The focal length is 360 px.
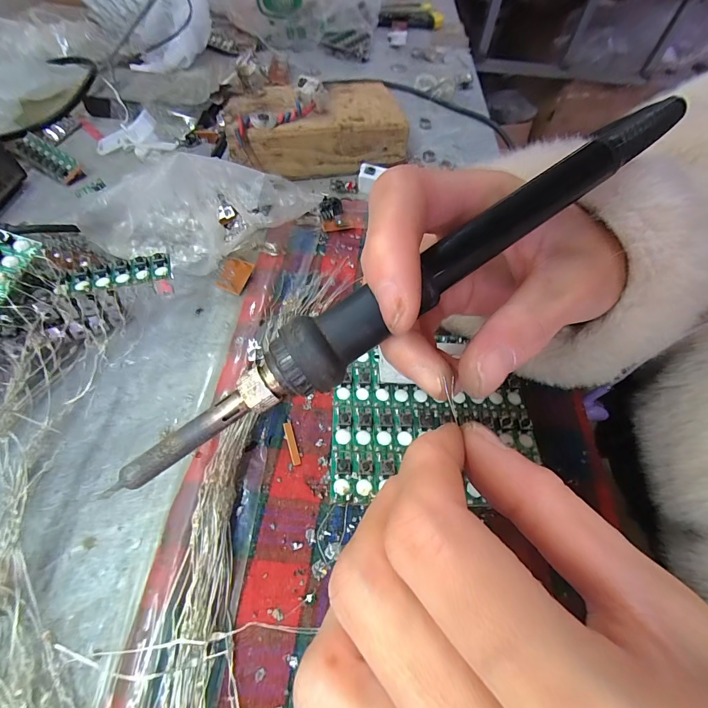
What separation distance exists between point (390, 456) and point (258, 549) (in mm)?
67

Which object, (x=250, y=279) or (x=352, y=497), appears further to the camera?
(x=250, y=279)

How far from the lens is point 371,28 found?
1.605 ft

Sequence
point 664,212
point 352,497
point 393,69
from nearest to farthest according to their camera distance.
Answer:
point 664,212 < point 352,497 < point 393,69

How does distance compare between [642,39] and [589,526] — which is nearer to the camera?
[589,526]

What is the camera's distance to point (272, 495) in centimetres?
16.4

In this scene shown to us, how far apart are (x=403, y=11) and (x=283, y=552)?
0.730 m

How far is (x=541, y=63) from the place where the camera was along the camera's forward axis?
1311 mm

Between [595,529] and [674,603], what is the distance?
0.016 m

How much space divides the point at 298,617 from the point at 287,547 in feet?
0.082

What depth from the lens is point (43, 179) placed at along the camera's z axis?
283 millimetres

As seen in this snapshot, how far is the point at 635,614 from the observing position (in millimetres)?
69

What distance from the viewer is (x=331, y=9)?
44.4 cm

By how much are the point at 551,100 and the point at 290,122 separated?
163.7cm

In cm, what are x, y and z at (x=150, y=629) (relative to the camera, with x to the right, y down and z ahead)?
(-7.4, 10.0, 13.3)

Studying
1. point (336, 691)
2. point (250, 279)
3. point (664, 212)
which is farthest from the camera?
point (250, 279)

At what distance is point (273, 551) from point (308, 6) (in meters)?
0.574

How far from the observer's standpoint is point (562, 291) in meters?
0.111

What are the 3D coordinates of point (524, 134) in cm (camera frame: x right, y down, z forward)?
(69.2, -89.2, 147.9)

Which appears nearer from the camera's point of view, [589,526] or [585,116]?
[589,526]

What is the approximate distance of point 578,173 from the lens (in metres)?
0.109

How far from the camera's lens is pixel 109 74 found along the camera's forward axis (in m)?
0.361

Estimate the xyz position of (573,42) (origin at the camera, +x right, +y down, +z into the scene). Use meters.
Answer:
(0.788, -1.118, 1.306)
